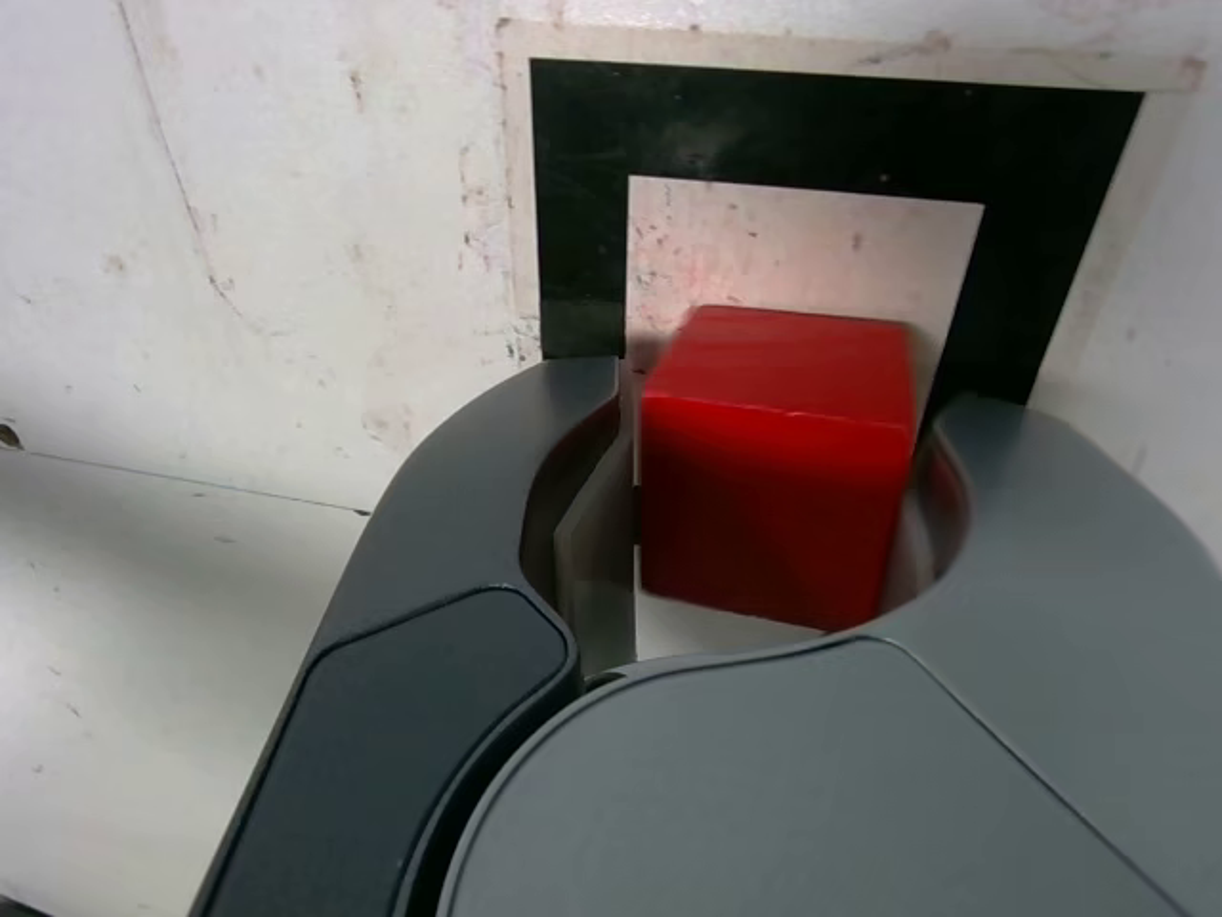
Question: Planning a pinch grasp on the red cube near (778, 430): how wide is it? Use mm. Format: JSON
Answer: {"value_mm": 38}

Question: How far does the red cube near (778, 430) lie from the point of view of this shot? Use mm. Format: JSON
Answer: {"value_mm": 107}

